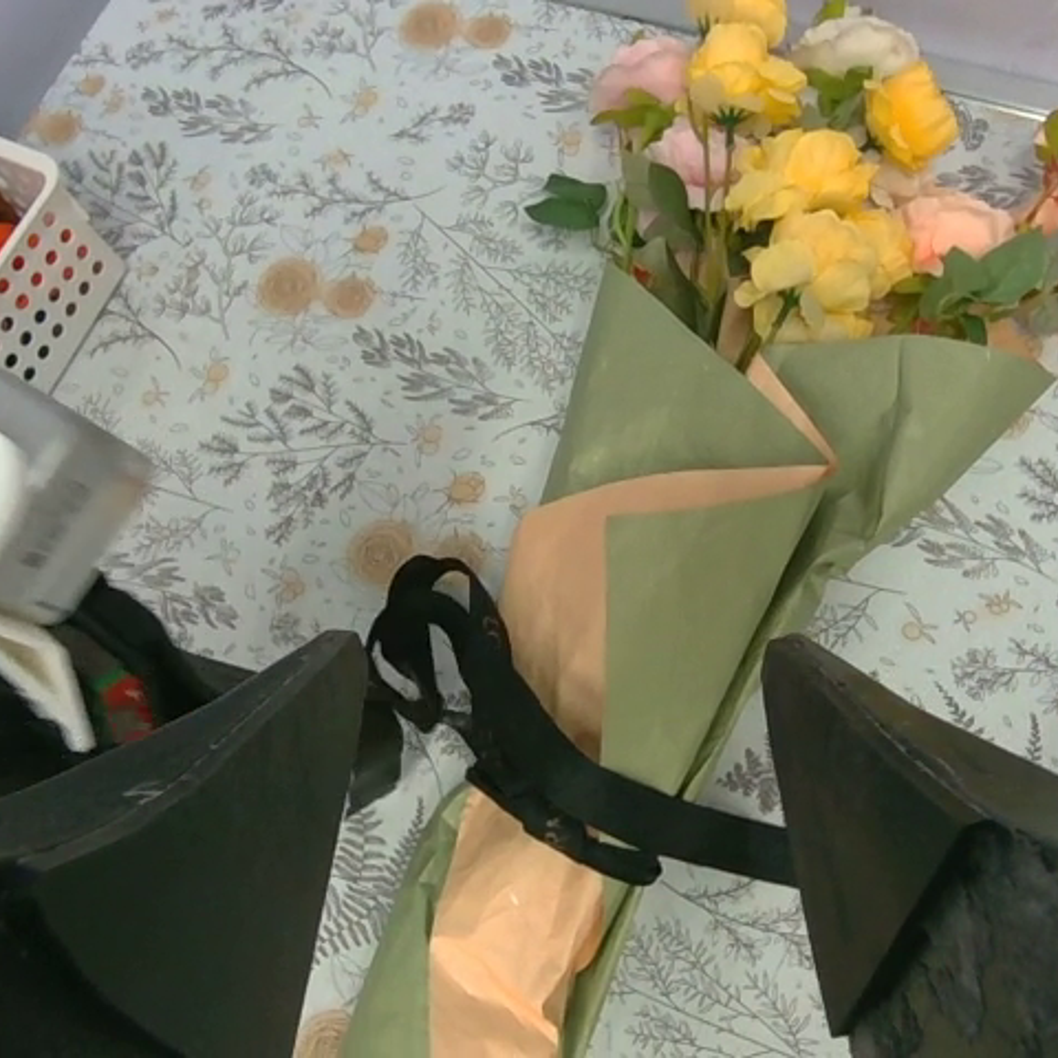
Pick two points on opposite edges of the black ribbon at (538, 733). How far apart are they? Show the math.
True size ≈ 18.7 cm
Edges: (386, 606), (694, 863)
Size in the image = √((694 - 386)² + (863 - 606)²) = 401 px
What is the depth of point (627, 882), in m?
0.384
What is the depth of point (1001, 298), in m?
0.437
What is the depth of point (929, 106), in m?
0.436
